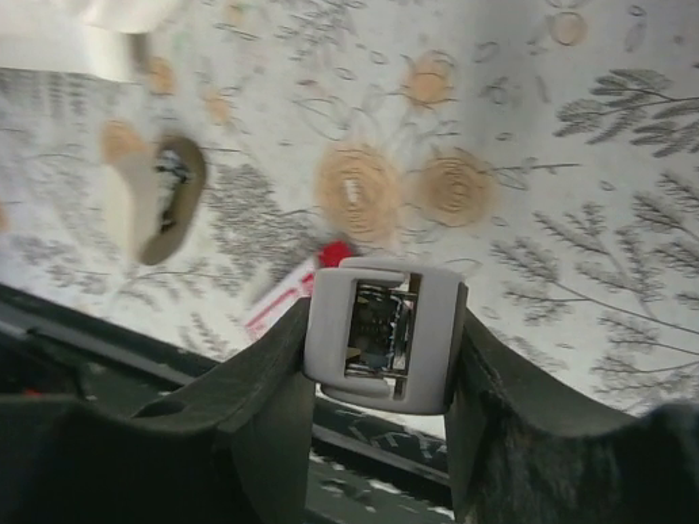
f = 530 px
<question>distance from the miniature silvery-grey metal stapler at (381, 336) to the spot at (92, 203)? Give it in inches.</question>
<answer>10.5 inches.</answer>
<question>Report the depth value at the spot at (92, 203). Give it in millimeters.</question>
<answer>320 millimeters.</answer>
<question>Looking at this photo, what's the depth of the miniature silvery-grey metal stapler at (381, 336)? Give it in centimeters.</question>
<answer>11.0 centimeters.</answer>
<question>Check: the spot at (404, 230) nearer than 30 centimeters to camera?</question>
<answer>Yes.</answer>
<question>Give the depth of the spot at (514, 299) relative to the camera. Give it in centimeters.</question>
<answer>19.1 centimeters.</answer>
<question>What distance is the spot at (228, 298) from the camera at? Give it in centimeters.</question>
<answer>28.2 centimeters.</answer>
